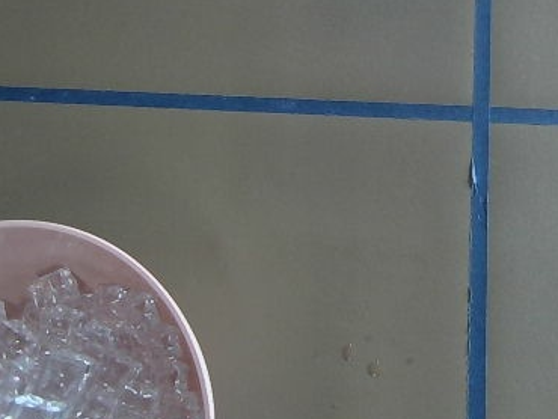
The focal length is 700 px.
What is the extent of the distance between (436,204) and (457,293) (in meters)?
0.054

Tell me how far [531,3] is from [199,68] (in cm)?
21.8

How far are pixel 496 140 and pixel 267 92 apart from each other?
0.147 m

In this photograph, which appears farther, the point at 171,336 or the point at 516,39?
the point at 516,39

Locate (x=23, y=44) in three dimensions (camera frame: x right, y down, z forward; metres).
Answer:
(-0.172, -0.111, 0.469)

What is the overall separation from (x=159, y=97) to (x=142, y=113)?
0.015 metres

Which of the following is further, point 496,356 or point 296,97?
point 296,97

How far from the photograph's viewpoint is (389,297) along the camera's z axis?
0.415 meters

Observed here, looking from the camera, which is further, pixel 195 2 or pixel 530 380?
pixel 195 2

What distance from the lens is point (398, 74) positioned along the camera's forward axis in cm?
43.5

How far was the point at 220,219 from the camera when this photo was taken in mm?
435

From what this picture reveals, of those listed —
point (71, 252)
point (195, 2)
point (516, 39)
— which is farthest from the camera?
point (195, 2)

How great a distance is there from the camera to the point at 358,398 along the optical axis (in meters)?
0.409

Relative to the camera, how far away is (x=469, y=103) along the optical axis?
1.399 ft

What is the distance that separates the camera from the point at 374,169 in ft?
1.402

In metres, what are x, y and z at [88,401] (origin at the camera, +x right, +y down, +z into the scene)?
(-0.100, 0.100, 0.382)

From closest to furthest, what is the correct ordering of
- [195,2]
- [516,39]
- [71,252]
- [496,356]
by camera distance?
[71,252], [496,356], [516,39], [195,2]

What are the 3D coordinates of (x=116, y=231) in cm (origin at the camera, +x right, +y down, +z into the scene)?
(-10.1, 1.3, 44.2)

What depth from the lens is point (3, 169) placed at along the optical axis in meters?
0.457

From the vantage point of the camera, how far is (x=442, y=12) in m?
0.437

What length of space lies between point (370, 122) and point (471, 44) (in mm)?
83

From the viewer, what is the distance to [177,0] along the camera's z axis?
0.461 m

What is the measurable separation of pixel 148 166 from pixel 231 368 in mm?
135
